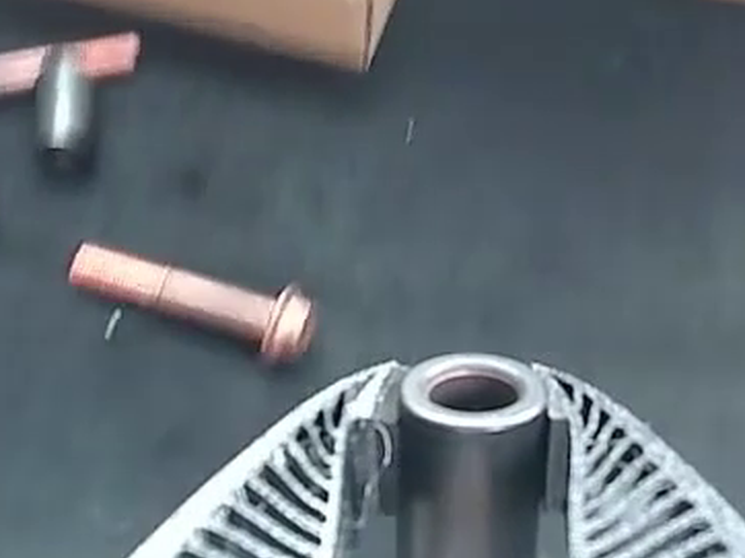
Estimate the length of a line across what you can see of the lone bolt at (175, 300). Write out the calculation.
Actual span ≈ 8.0 cm
Opposite edges: (69, 277), (314, 331)
Apparent span = √((314 - 69)² + (331 - 277)²) = 251 px
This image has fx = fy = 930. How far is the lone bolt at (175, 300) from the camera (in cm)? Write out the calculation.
Distance = focal length × actual span / apparent span = 930 × 8.0 / 251 = 29.6 cm
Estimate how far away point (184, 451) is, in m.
0.280
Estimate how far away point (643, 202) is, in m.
0.355
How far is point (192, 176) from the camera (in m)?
0.340
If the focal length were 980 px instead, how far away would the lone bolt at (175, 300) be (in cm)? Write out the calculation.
Distance = focal length × actual span / apparent span = 980 × 8.0 / 251 = 31.2 cm
